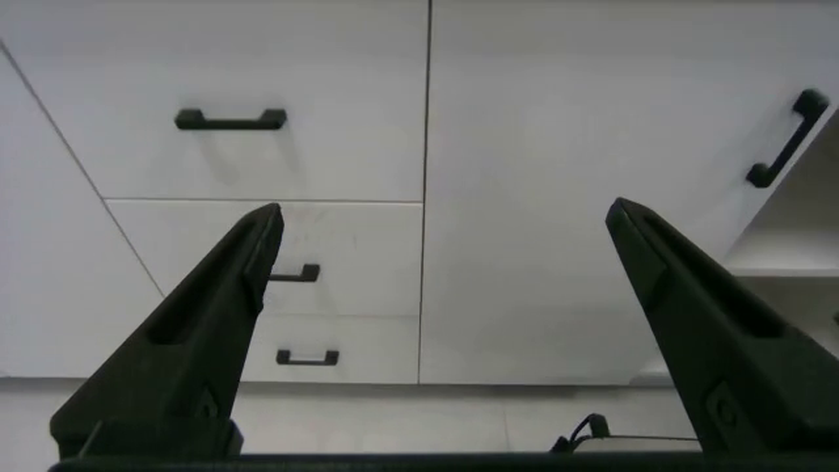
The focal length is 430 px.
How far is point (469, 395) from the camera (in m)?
0.859
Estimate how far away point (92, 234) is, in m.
0.526
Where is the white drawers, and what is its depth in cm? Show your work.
Position in the image: (262, 156)
Opposite edges: (41, 100), (421, 100)
Apparent span = 421 - 41 = 380 px
Physical span: about 35.9 cm
Depth = focal length * physical span / apparent span = 430 * 35.9 / 380 = 40.6 cm
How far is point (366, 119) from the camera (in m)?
0.409
